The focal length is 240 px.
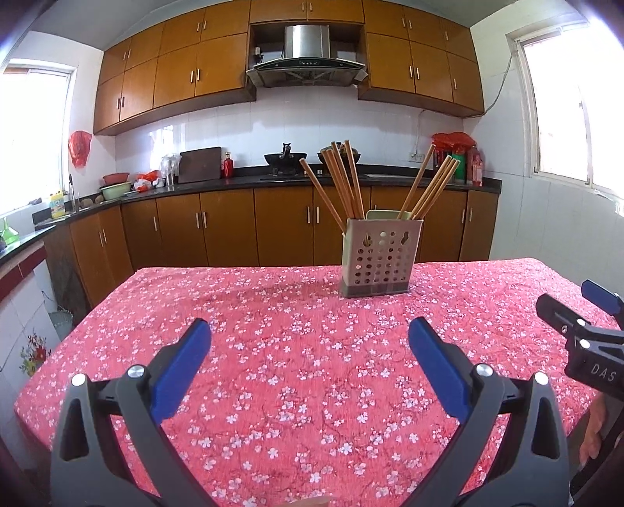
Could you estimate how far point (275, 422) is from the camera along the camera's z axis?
7.50 inches

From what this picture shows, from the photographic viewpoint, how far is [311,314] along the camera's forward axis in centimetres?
37.2

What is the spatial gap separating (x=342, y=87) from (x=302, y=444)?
2294mm

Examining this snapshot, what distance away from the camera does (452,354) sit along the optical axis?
0.254 feet

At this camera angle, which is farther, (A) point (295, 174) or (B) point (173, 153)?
(B) point (173, 153)

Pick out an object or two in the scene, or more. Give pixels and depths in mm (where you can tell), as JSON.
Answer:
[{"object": "beige perforated utensil holder", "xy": [381, 257], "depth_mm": 399}, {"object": "kitchen counter", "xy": [272, 181], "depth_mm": 1497}, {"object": "red floral cloth", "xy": [296, 367], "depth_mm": 266}, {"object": "sink", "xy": [74, 206]}]

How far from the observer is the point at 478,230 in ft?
5.29

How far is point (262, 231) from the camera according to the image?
157.4cm

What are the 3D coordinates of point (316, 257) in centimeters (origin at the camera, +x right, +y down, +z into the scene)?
(4.1, 1.7, 165.6)

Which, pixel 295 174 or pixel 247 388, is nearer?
pixel 247 388

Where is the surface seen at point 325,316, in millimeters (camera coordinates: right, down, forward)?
(24, 97, 366)

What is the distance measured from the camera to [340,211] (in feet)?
5.05

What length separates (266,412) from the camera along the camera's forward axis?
0.664 feet

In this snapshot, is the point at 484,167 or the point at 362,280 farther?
the point at 484,167

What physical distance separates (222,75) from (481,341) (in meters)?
2.03

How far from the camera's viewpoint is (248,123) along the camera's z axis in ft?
5.99

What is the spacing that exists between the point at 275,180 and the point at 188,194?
24.22 inches

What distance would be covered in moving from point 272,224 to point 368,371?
54.50 inches
